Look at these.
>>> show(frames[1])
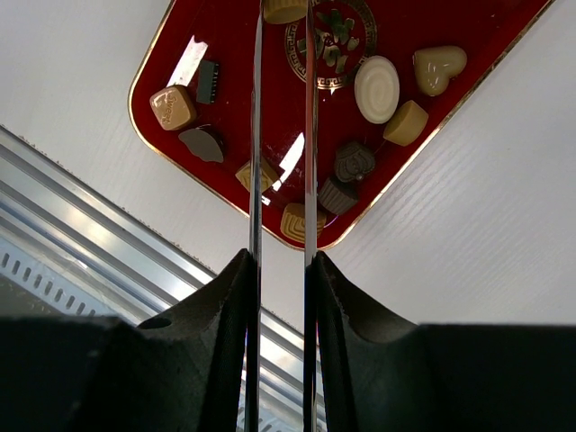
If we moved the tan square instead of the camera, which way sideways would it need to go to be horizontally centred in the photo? right
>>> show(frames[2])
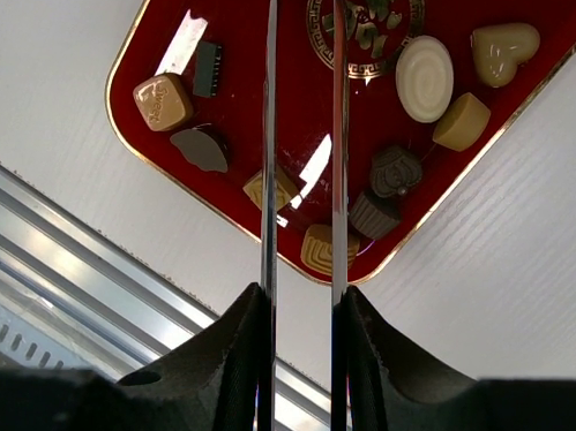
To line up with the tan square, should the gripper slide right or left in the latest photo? left
